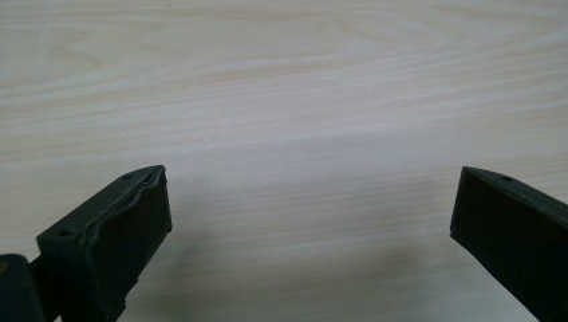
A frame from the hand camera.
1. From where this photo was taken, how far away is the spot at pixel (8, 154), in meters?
Approx. 0.121 meters.
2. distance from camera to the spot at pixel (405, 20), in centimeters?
Approx. 15.8 centimeters.
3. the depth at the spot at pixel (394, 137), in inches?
Approx. 5.1 inches.
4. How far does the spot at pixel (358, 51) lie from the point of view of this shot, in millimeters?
Approx. 149 millimeters.
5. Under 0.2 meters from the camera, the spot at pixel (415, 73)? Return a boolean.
True
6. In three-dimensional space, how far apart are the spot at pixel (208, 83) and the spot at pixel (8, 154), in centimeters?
Approx. 8.8 centimeters.
